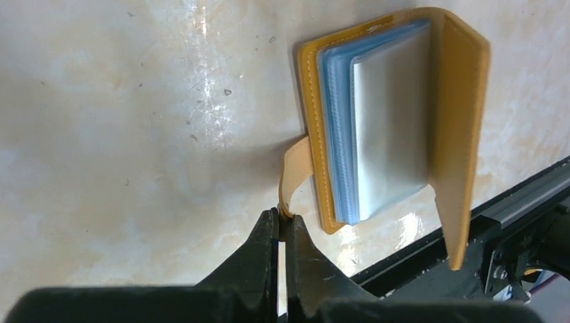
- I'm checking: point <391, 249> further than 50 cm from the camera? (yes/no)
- no
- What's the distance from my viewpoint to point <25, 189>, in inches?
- 4.7 in
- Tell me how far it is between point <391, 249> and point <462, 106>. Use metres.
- 0.126 m
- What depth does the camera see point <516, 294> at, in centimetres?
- 36.0 cm
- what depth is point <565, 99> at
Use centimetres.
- 31.9 cm
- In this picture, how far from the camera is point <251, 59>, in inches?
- 5.9 in
